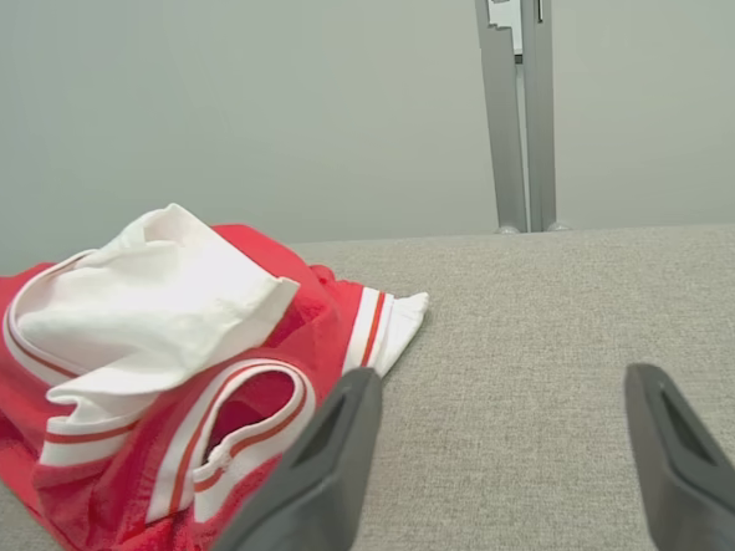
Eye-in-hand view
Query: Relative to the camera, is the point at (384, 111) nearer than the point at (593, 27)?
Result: no
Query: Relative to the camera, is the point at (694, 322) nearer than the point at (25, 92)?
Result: yes
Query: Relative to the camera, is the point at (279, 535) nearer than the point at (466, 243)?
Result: yes
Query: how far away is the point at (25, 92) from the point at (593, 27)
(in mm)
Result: 688 millimeters
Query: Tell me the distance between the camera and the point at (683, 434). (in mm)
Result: 83 millimeters
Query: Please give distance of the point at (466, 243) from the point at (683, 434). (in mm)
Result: 386 millimeters
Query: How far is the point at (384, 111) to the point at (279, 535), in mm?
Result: 703 millimeters
